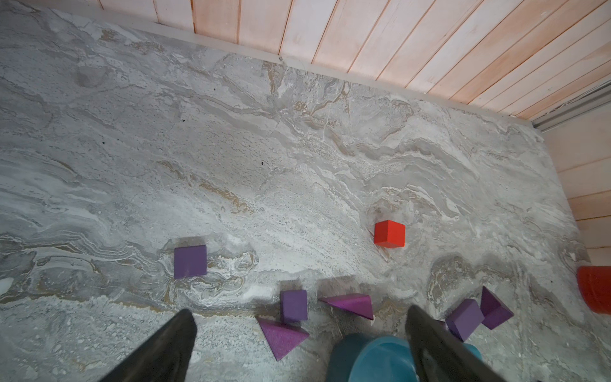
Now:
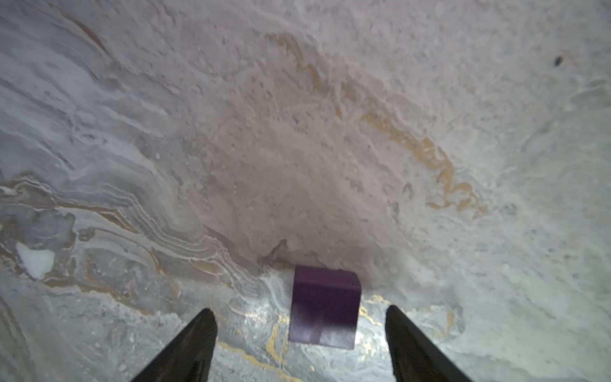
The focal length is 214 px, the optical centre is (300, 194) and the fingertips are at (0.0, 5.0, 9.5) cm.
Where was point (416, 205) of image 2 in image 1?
[227, 213]
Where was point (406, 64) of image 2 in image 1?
[213, 167]
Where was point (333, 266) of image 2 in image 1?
[195, 245]
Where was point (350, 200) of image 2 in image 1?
[199, 216]
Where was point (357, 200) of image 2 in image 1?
[202, 215]
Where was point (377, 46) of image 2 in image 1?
[202, 162]
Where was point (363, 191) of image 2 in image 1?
[204, 211]
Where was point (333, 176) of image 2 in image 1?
[190, 208]
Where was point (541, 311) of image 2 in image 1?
[285, 244]
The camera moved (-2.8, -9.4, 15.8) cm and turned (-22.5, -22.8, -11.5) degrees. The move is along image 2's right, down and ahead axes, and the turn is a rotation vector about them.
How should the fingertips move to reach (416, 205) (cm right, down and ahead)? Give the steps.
In image 1: (227, 213)
Lens distortion: small
With the camera's turn undone = (227, 213) rotated by (22.5, 22.8, 11.5) degrees = (320, 121)
Shift in x = 320 - 416 = -96 px
Pixels from centre = 320 - 300 = 20 px
Depth = (focal length * move right - pixels from centre * move ahead) / shift = (214 * (-2.8) - 20 * 15.8) / (-96) = (-599.2 - 316) / (-96) = -915.2 / (-96) = 9.5 cm
Right of the camera = (x - centre x) * depth / focal length = (416 - 300) * 9.5 / 214 = 5.1 cm
Down from the camera = (y - centre y) * depth / focal length = (205 - 194) * 9.5 / 214 = 0.5 cm
Offset = (right, down, depth) - fingertips = (5.1, 0.5, 9.5) - (0.0, 5.0, 9.5) = (5.1, -4.5, 0.0) cm
Would closing now pinch that exact spot? no
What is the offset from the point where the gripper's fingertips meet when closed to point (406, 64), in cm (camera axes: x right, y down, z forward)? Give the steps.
In image 1: (213, 167)
Lens distortion: small
With the camera's turn undone = (213, 167) rotated by (22.5, 22.8, 11.5) degrees = (314, 67)
Shift in x = 314 - 406 = -92 px
Pixels from centre = 314 - 300 = 14 px
Depth = (focal length * move right - pixels from centre * move ahead) / shift = (214 * (-2.8) - 14 * 15.8) / (-92) = (-599.2 - 221.2) / (-92) = -820.4 / (-92) = 8.9 cm
Right of the camera ≈ 4.4 cm
Down from the camera ≈ -5.1 cm
Offset = (right, down, depth) - fingertips = (4.4, -5.1, 8.9) - (0.0, 5.0, 9.5) = (4.4, -10.1, -0.6) cm
Would closing now pinch that exact spot? no
